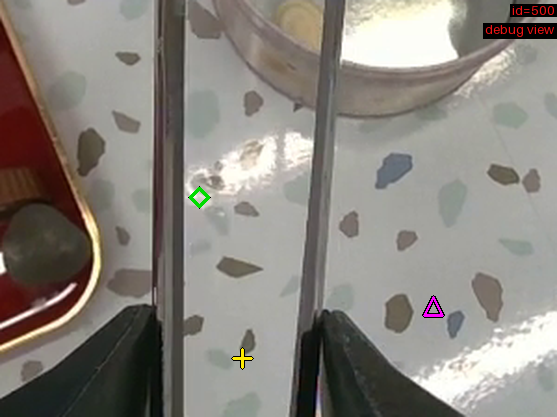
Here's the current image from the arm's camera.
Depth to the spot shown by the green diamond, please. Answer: 304 mm
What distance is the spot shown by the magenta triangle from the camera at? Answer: 304 mm
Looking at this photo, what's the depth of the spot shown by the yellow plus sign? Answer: 299 mm
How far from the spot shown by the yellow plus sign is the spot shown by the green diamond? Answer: 69 mm
